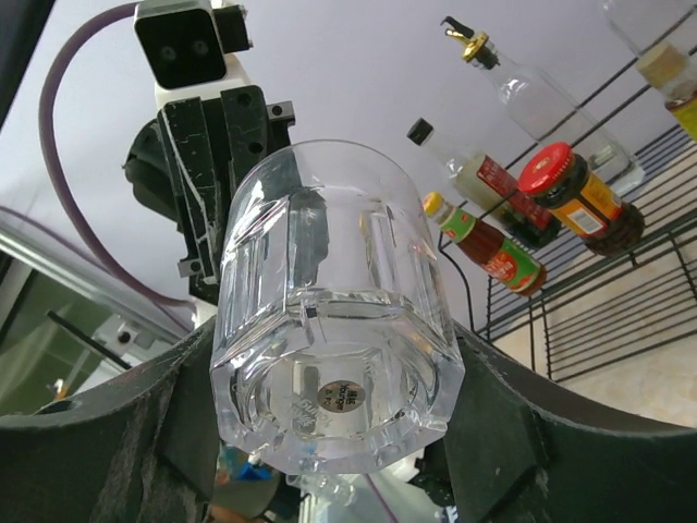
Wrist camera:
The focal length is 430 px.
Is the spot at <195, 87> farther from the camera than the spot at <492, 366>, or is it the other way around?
spot at <195, 87>
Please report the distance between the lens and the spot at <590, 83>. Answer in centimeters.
69.5
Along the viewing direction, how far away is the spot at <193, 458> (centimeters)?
9.5
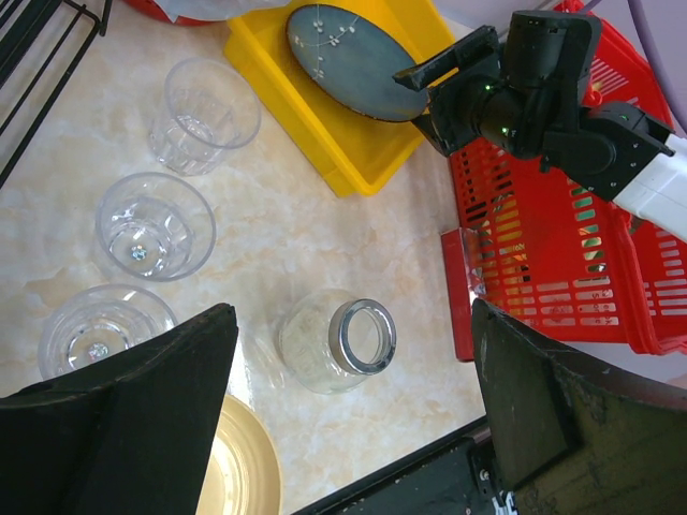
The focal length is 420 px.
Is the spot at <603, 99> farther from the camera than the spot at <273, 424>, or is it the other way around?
spot at <603, 99>
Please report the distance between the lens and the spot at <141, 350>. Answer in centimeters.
9.9
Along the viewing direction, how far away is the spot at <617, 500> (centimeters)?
6.9
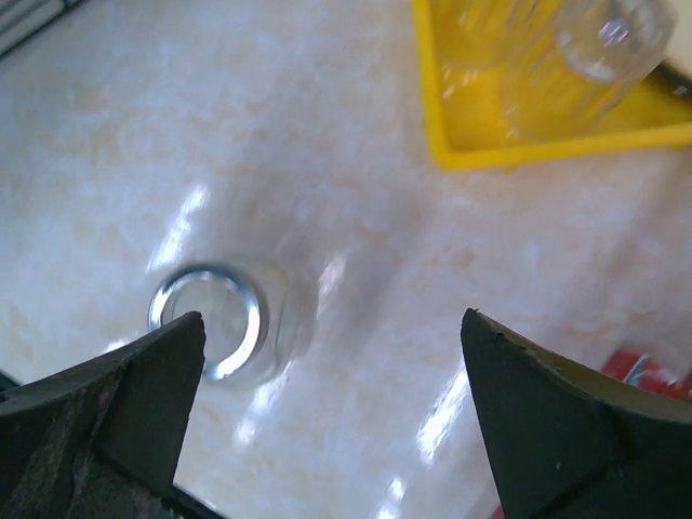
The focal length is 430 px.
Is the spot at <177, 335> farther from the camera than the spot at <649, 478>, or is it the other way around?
spot at <177, 335>
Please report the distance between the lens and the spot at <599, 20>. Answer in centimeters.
25.0
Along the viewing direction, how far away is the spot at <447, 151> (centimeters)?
27.7
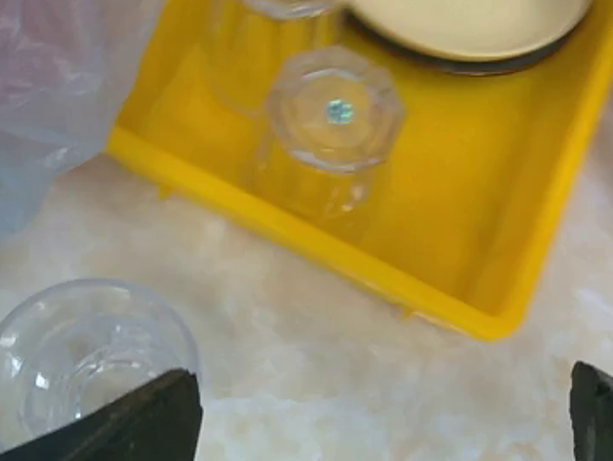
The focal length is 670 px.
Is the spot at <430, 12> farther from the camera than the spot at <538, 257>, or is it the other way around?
spot at <430, 12>
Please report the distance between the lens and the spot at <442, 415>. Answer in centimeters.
36.7
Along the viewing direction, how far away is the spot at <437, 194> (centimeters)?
41.4
